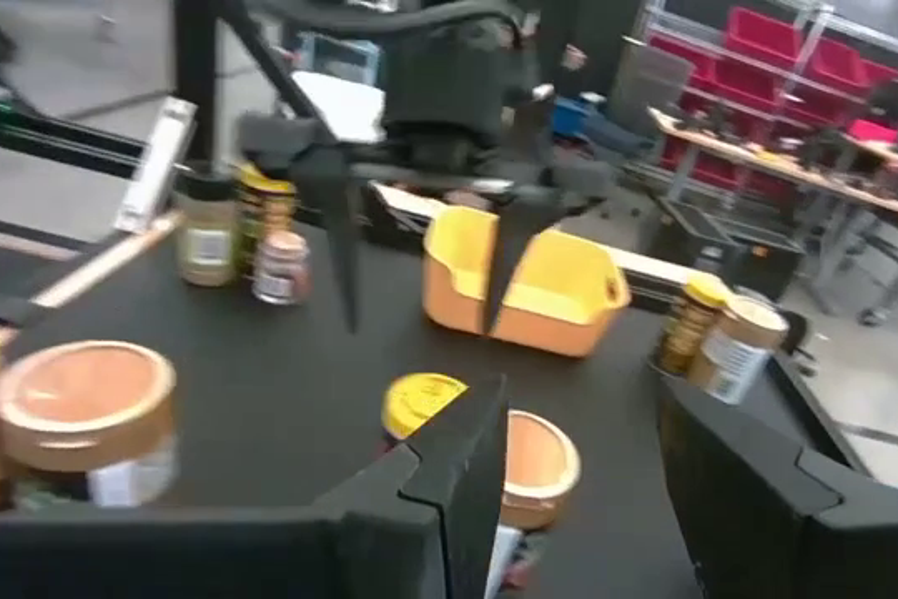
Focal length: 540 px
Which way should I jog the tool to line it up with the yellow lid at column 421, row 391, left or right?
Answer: Left.
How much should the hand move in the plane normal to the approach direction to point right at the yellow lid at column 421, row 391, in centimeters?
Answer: Left 7.0 cm, down 9.5 cm.
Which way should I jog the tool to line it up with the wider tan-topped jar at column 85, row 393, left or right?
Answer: Left.
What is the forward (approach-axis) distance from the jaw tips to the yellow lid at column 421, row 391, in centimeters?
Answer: 16.4 cm.
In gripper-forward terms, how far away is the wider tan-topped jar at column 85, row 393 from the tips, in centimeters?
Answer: 10.8 cm.
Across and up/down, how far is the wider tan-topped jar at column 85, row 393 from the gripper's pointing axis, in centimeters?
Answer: Left 20.4 cm, down 6.3 cm.
